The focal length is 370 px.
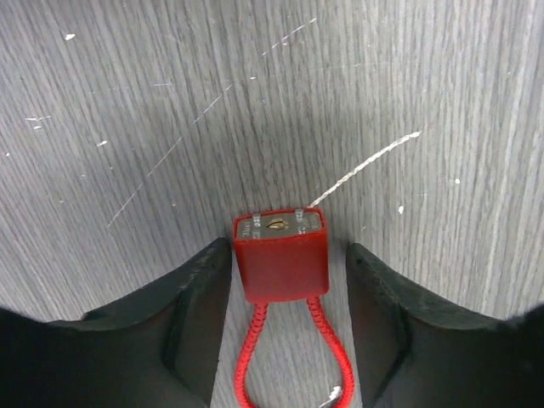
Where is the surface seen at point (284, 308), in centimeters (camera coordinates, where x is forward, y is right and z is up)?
(16.6, 0.6, -4.8)

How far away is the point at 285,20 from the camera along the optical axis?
0.368 feet

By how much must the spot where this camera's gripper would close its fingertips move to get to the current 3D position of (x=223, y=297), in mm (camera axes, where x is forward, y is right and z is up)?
(-23, -22, -13)

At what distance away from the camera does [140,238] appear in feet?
0.50

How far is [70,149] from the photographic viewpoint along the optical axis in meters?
0.14

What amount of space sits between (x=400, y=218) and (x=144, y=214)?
0.10m

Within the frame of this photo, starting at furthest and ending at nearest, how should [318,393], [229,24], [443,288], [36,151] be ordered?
[318,393]
[443,288]
[36,151]
[229,24]

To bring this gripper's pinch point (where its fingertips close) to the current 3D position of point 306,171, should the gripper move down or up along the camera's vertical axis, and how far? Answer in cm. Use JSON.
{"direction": "up", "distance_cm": 3.1}

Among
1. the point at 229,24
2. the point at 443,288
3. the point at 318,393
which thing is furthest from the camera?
the point at 318,393

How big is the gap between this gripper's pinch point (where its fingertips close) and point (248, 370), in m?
0.08

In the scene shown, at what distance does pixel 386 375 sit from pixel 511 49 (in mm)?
107

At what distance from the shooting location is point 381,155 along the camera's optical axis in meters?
0.13

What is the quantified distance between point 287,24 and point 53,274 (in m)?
0.14

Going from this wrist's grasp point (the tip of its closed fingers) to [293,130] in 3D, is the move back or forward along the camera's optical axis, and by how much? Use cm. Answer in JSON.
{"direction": "back", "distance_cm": 2.1}

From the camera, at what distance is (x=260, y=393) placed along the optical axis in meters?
0.19

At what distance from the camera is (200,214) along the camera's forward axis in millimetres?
145

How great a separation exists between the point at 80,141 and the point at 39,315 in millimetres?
93

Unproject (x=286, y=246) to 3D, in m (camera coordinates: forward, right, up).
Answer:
(0.128, 0.005, -0.015)

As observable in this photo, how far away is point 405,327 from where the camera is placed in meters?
0.07

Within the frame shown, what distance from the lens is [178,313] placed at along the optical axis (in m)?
0.08

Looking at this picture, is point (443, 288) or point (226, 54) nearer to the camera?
point (226, 54)

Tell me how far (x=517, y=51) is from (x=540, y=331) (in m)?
0.11

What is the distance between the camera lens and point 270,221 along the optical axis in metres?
0.14

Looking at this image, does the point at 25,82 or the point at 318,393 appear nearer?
the point at 25,82

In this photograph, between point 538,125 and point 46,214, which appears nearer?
point 538,125

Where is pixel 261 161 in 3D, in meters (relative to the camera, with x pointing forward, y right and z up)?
(0.134, -0.004, 0.016)

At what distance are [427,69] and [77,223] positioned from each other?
14.1 cm
